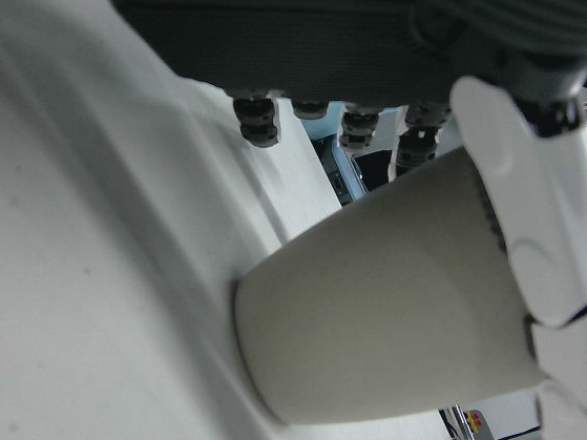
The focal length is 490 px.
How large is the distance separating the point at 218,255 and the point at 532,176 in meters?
0.11

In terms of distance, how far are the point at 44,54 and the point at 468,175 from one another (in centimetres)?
10.1

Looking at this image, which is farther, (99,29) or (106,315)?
(99,29)

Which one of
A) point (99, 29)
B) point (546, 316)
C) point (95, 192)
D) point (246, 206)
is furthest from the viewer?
point (246, 206)

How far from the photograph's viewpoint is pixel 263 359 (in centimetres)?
14.2

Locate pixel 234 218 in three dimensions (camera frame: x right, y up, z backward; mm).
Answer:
(-23, 0, -194)

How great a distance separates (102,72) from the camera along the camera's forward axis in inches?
5.43

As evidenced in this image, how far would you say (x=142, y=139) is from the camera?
145 mm

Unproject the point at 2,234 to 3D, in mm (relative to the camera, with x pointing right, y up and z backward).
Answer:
(-48, -2, -82)

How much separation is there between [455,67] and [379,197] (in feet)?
0.16

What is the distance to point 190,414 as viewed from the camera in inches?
4.43

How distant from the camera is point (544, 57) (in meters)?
0.07

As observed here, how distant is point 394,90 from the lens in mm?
91

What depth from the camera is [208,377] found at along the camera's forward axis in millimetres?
127

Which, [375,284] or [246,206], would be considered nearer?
[375,284]

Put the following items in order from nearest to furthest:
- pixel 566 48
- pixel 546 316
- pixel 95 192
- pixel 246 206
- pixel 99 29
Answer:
pixel 566 48
pixel 546 316
pixel 95 192
pixel 99 29
pixel 246 206

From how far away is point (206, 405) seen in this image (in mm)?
120

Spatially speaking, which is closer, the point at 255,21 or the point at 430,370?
the point at 255,21

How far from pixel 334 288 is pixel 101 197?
0.195ft

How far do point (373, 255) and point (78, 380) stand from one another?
66 mm

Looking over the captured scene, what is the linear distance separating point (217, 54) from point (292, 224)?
0.20 meters

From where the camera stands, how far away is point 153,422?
10.0 centimetres

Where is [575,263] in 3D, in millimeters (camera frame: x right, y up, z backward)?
(43, -7, -73)
